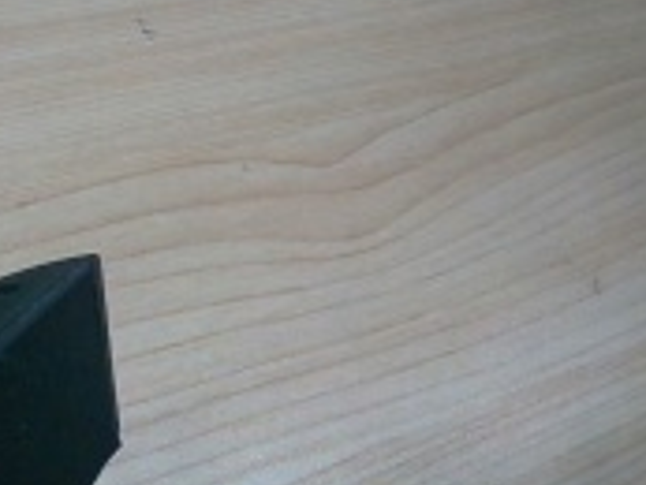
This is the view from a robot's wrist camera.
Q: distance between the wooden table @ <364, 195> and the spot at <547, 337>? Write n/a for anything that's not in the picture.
5.4 centimeters or so.
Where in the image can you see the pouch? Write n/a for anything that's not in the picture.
n/a
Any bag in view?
Nope
